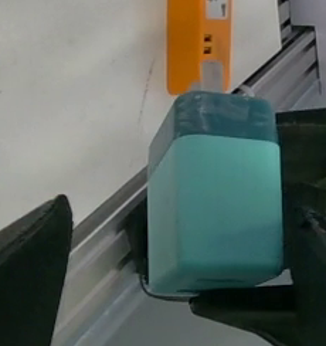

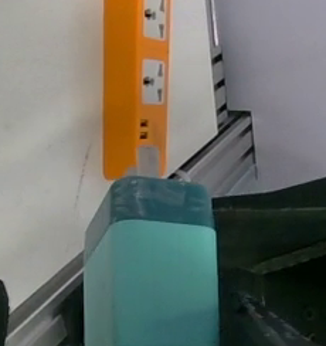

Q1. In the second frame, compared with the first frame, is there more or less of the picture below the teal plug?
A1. Less

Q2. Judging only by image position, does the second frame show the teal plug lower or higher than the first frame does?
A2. Lower

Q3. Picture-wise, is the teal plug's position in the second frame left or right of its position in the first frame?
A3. Left

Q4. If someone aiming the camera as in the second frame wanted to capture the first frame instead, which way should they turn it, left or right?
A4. Left

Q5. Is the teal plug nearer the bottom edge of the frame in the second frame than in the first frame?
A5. Yes

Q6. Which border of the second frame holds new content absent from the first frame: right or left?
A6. Right

